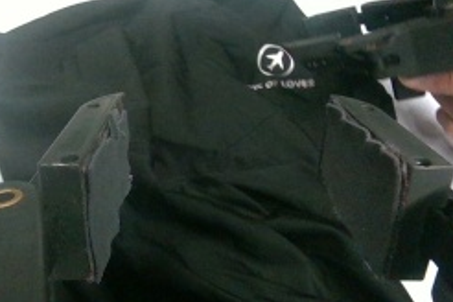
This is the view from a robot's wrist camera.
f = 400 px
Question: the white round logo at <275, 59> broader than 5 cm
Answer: Nope.

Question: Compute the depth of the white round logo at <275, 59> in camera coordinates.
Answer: Roughly 26.2 cm.

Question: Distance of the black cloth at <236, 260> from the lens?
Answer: Roughly 19.4 cm.

